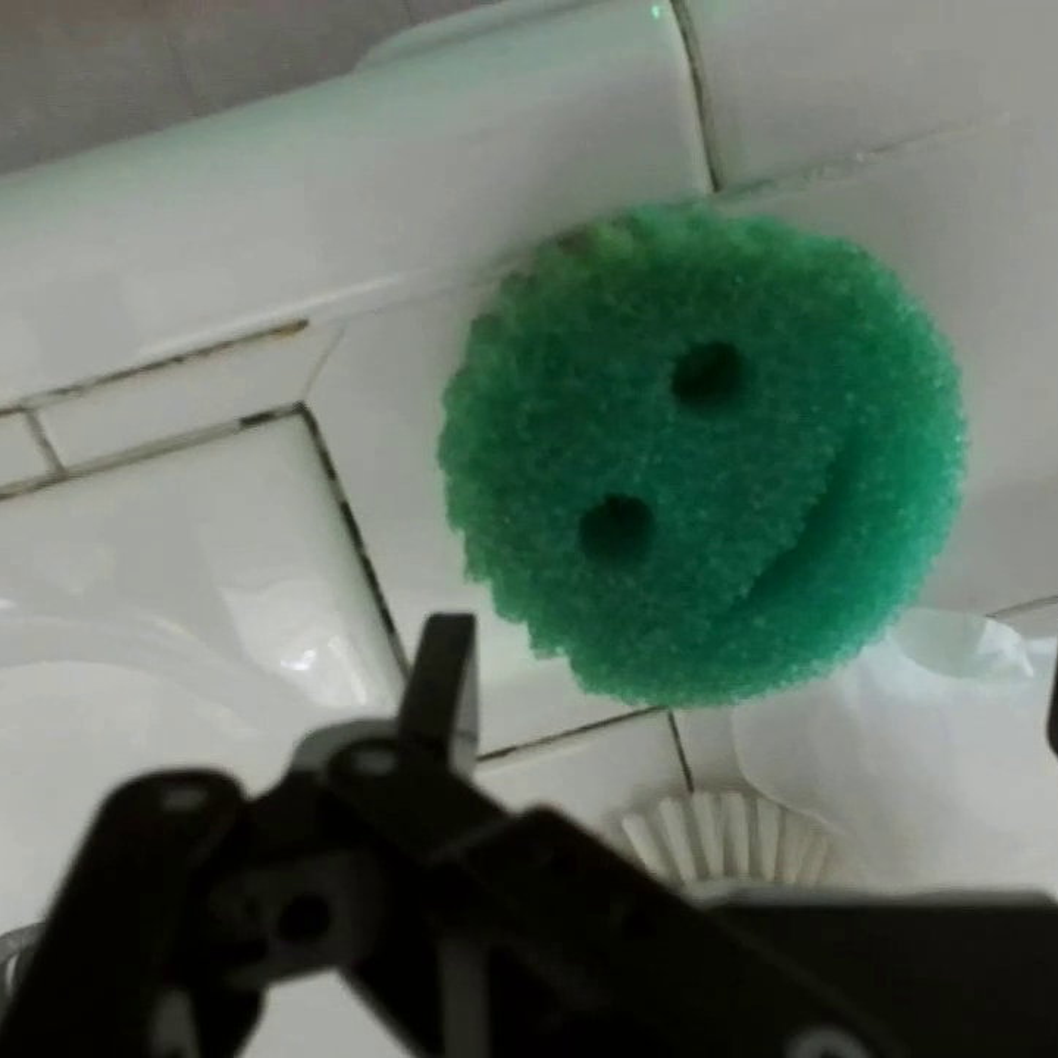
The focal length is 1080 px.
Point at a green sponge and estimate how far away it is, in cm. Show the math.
Pixel: (703, 445)
Edges: (444, 429), (958, 488)
Size in pixels = √((958 − 444)² + (488 − 429)²) = 517 px
Real size ≈ 9.6 cm
Depth = focal length × real size / size in pixels = 1080 × 9.6 / 517 = 20.1 cm
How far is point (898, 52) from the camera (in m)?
0.21
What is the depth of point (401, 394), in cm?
22.7
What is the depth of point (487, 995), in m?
0.10
